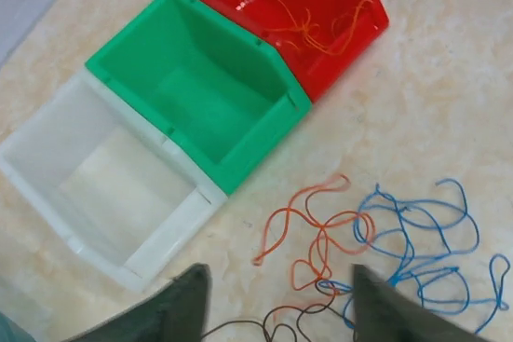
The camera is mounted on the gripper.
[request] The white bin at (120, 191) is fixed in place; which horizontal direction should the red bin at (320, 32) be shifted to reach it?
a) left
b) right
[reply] a
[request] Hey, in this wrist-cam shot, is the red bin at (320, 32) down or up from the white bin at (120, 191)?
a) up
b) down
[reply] a
